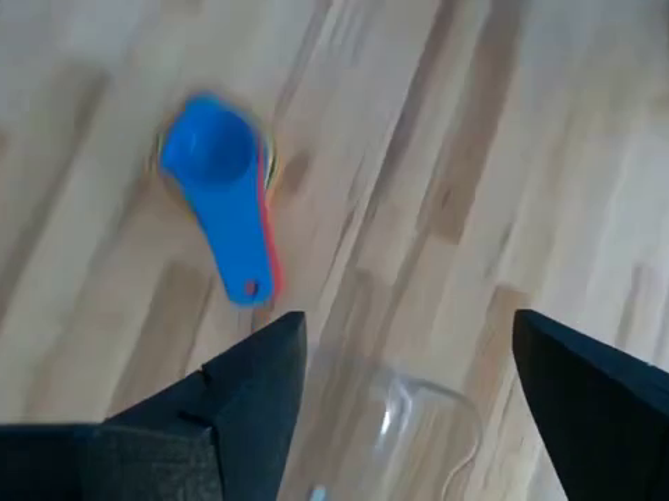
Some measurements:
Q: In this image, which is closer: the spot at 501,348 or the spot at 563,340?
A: The spot at 563,340
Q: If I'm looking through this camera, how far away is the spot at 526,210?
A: Approximately 15.7 in
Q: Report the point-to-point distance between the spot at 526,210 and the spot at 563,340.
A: Approximately 13.7 in
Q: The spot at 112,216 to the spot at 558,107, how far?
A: Approximately 15.7 in
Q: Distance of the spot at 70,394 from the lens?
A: Approximately 13.6 in
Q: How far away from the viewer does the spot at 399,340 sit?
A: Approximately 14.9 in
